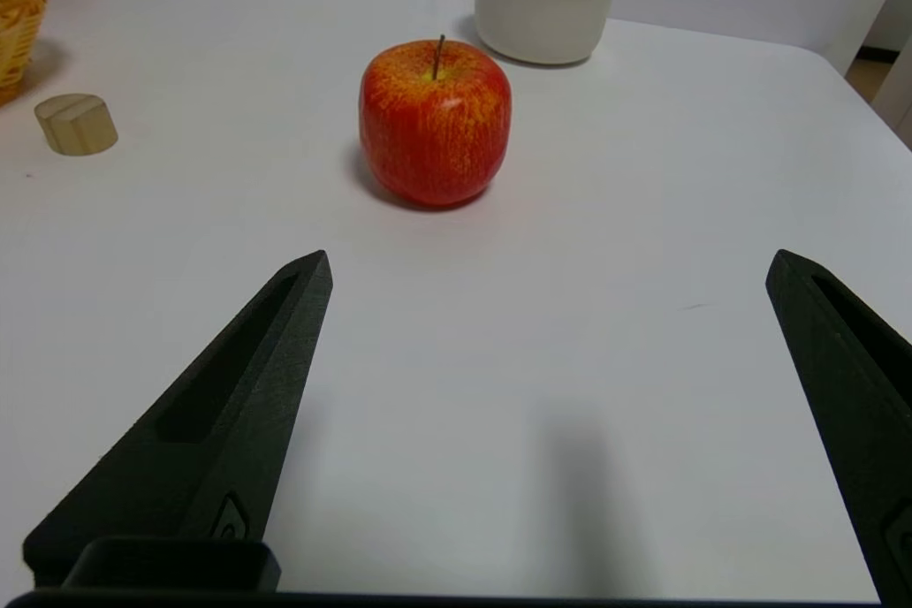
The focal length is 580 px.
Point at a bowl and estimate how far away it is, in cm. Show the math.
Position in the image: (543, 26)
Edge pixels: (474, 15), (604, 23)
Size in pixels = √((604 - 474)² + (23 - 15)²) = 130 px
True size ≈ 10.8 cm
Distance = focal length × true size / size in pixels = 580 × 10.8 / 130 = 48.2 cm
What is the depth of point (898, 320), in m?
0.286
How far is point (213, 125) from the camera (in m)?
0.349
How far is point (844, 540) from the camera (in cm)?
19.6
